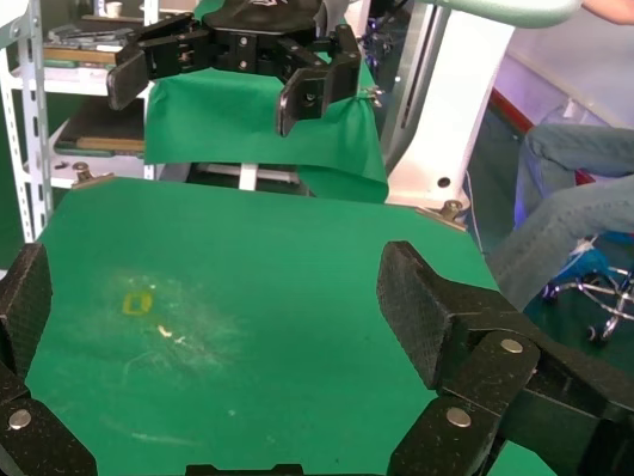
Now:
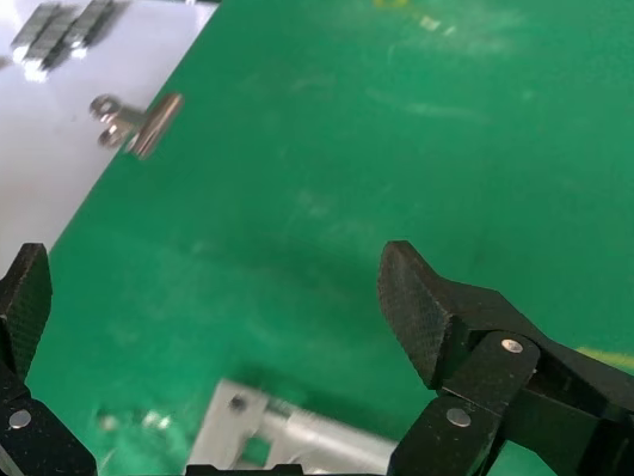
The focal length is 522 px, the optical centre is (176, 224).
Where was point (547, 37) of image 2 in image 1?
[253, 347]
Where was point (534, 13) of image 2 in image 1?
[245, 322]
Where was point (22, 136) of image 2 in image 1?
out of view
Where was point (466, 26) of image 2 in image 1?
[193, 335]
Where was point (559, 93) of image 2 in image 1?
[255, 409]
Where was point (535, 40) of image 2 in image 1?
[243, 350]
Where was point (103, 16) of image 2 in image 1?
out of view
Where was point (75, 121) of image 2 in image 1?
out of view
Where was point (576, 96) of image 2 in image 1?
[267, 412]
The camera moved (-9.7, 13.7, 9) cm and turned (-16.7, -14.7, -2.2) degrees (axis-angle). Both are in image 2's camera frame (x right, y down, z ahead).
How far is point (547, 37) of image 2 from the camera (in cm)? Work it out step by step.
Match in image 1: (253, 347)
Lens distortion: small
Corrected for the turn = (253, 347) rotated by (16.7, 14.7, 2.2) degrees = (393, 201)
Parallax in y = 201 - 37 = 164 px
Pixels from centre = 201 - 224 = -23 px
Depth = (focal length * move down - pixels from centre * move ahead) / parallax = (522 * 13.7 - (-23) * 9) / 164 = (7151.4 - (-207)) / 164 = 7358.4 / 164 = 44.9 cm
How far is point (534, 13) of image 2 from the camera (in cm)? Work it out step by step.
Match in image 1: (245, 322)
Lens distortion: small
Corrected for the turn = (245, 322) rotated by (16.7, 14.7, 2.2) degrees = (387, 175)
Parallax in y = 175 - 13 = 162 px
Pixels from centre = 175 - 224 = -49 px
Depth = (focal length * move down - pixels from centre * move ahead) / parallax = (522 * 13.7 - (-49) * 9) / 162 = (7151.4 - (-441)) / 162 = 7592.4 / 162 = 46.9 cm
